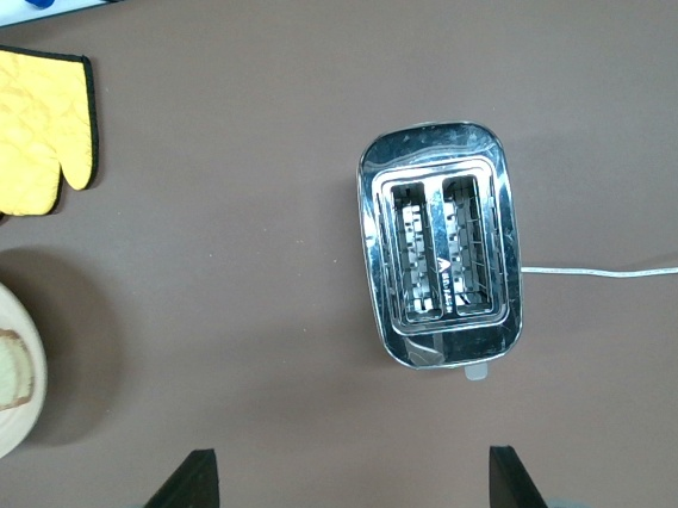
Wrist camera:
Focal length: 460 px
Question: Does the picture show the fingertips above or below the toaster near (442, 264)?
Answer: below

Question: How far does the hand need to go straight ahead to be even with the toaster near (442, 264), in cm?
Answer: 31.7 cm

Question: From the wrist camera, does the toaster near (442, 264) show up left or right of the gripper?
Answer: right

